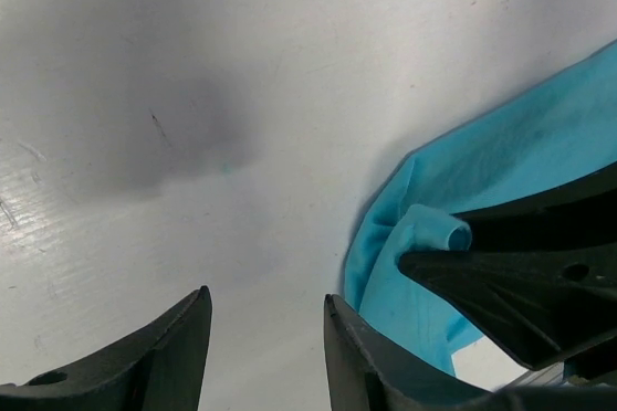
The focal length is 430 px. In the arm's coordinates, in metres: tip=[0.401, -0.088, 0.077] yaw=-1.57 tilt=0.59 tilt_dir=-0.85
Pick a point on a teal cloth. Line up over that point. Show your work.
Teal cloth: at (571, 125)
Spot straight below the gripper: (208, 225)
Gap right in the image ≈ 0.244 m
Gap up in the image ≈ 0.025 m
Image right, in the arm's axes = (cos(yaw), sin(yaw)) = (cos(-1.57), sin(-1.57)) = (0.001, -1.000)
Image up, in the arm's axes = (-sin(yaw), cos(yaw)) = (1.000, 0.001)
Move = gap right × image right + gap up × image up = 0.244 × (0.001, -1.000) + 0.025 × (1.000, 0.001) = (0.025, -0.244) m
Goal = tip + move = (0.401, -0.088) + (0.025, -0.244) = (0.426, -0.332) m
Length of the move = √(0.025² + (-0.244)²) = 0.245 m
Lined up before the move (within 0.02 m)? 0.245 ≥ 0.02, so no
